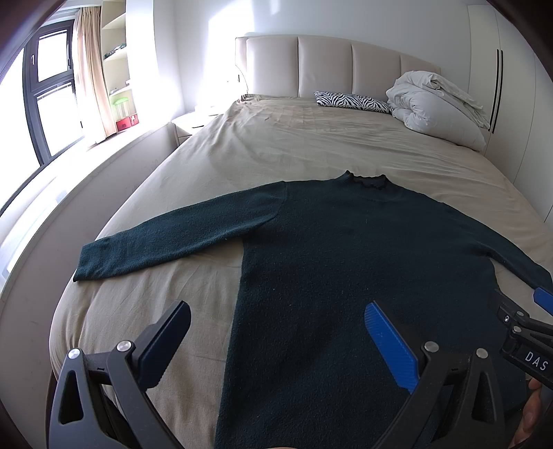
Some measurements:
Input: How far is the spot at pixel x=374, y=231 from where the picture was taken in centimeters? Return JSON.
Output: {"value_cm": 35.2}
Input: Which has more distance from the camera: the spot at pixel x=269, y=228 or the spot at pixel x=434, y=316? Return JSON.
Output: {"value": "spot at pixel x=269, y=228"}
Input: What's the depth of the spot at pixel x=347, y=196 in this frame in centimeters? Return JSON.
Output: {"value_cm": 43.0}
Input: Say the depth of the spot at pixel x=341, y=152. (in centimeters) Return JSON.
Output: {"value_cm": 62.6}
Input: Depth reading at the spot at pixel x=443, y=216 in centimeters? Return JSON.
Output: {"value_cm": 38.2}
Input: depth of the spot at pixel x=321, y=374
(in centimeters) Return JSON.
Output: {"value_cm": 19.3}
